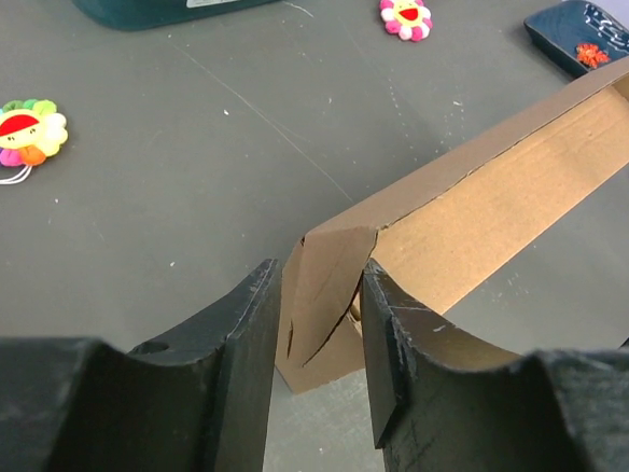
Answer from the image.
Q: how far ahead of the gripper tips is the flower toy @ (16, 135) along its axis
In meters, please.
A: 0.178
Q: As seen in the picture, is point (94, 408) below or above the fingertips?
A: below
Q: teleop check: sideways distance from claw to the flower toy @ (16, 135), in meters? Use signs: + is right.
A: -0.241
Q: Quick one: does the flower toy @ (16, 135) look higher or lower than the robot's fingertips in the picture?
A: higher
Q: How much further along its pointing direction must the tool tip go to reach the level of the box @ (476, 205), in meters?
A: 0.058
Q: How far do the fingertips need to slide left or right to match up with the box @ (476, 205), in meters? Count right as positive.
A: 0.079
